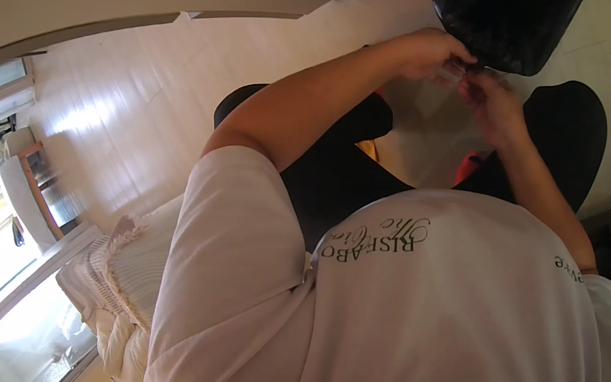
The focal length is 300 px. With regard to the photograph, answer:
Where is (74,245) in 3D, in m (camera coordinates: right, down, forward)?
(-1.730, 0.419, 1.682)

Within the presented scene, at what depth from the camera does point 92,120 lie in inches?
50.96

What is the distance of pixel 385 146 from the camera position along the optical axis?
76.9 centimetres

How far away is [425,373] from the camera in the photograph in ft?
0.45

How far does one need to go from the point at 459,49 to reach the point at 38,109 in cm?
283.2

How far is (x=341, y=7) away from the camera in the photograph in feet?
2.04

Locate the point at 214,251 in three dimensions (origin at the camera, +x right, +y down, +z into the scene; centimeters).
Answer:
(-5.7, 3.8, 17.7)

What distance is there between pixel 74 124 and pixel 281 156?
1875 millimetres

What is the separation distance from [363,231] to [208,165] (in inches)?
5.65

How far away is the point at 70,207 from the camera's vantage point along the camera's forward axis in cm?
220.0

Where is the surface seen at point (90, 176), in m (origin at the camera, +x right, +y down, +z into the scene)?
(-1.501, -0.091, 1.656)

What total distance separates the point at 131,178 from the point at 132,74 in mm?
602

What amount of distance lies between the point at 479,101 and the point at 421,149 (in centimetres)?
37.1

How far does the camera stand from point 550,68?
48.3 cm

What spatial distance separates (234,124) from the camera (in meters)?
0.29

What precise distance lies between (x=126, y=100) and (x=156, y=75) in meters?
0.26

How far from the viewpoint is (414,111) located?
683 millimetres

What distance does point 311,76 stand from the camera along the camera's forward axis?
294mm
